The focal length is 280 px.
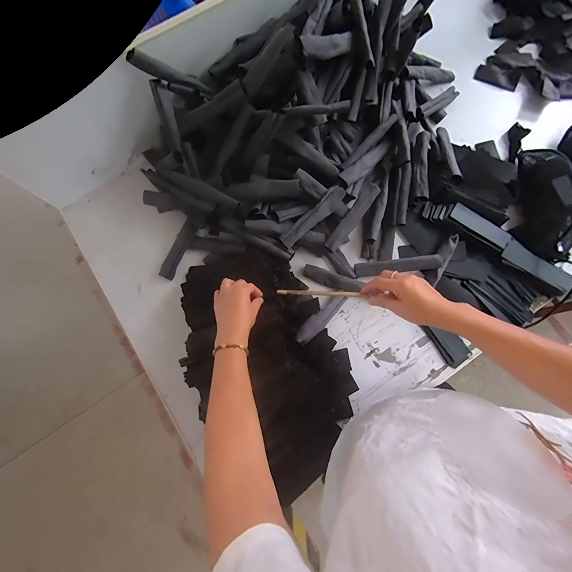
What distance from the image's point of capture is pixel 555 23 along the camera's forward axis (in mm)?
789

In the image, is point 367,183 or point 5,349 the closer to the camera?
point 367,183

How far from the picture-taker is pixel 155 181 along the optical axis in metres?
0.638

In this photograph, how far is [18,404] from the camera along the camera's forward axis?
148.1 cm

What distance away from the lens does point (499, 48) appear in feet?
2.721

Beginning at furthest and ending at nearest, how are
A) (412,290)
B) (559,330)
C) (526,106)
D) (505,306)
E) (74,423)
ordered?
1. (74,423)
2. (559,330)
3. (526,106)
4. (505,306)
5. (412,290)

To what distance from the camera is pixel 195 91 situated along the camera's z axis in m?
0.566

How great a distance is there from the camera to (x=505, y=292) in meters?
0.648

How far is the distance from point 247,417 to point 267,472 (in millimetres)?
66

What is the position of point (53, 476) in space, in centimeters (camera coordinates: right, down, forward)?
(-125.5, 102.8, 149.7)

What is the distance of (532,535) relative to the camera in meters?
0.180

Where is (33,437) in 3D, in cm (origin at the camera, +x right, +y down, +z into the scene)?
(-133.8, 80.0, 147.0)

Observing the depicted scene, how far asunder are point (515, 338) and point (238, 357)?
393mm

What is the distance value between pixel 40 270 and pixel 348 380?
90.94 inches

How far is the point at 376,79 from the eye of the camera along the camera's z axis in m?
0.639

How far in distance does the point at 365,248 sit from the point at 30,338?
2.031 meters

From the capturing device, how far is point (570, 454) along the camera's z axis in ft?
0.662

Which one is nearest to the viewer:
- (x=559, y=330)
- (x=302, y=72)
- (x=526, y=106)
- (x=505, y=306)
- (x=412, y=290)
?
(x=412, y=290)

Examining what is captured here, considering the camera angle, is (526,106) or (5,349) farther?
(5,349)

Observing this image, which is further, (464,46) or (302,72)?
(464,46)

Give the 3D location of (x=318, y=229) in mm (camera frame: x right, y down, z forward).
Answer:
(81, -140, 690)

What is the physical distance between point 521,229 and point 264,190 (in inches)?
25.69

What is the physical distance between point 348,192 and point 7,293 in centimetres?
221.2
